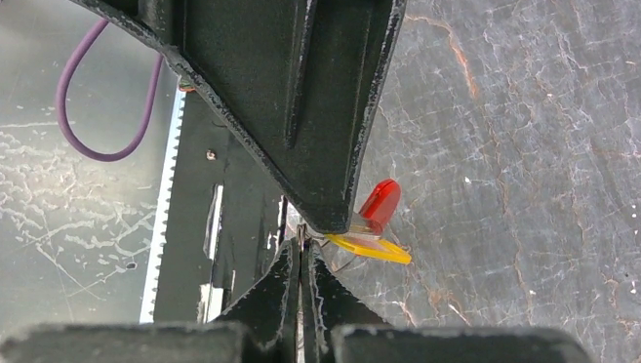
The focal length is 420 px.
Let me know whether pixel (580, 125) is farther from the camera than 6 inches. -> yes
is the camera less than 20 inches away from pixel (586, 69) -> yes
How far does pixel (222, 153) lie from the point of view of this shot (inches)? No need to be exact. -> 16 inches
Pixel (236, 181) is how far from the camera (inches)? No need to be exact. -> 16 inches
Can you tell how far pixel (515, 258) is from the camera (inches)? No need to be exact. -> 14 inches
